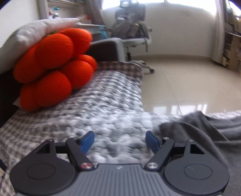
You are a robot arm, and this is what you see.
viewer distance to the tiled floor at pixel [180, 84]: 1067 millimeters
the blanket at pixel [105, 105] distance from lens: 300 millimeters
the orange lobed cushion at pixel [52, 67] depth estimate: 303 millimeters
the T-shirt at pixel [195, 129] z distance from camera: 137 millimeters
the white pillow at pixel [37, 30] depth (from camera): 228 millimeters
